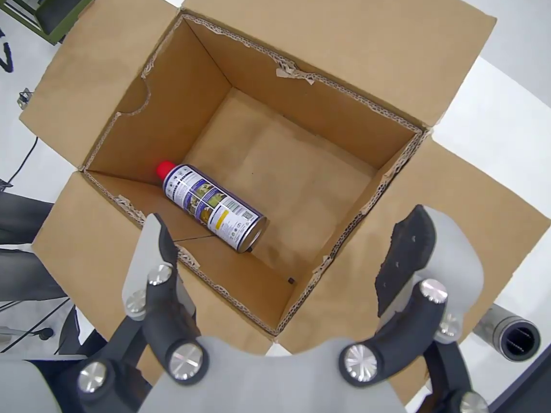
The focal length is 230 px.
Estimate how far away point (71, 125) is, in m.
0.27
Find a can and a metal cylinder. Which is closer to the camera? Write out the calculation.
Can: at (234, 221), depth ≈ 32.1 cm
Metal cylinder: at (509, 333), depth ≈ 25.0 cm
Comparison: 25.0 < 32.1
Closer: metal cylinder
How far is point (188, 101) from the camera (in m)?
0.34
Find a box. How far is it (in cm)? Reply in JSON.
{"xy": [303, 81], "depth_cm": 24.2}
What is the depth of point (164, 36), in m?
0.26
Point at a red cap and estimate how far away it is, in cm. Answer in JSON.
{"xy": [166, 166], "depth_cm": 37.1}
